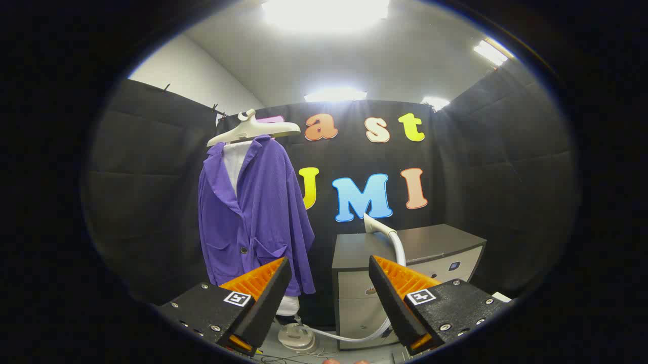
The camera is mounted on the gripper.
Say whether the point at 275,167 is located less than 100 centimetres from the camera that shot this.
yes
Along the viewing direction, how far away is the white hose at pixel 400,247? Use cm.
Looks like 41.8 centimetres.
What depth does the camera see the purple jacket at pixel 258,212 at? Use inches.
Roughly 16.6 inches from the viewpoint.
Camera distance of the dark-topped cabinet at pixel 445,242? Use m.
That's 0.427 metres.
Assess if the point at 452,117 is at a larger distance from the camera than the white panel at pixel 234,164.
yes
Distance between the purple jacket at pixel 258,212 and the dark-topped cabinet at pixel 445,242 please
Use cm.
About 60.0 centimetres.
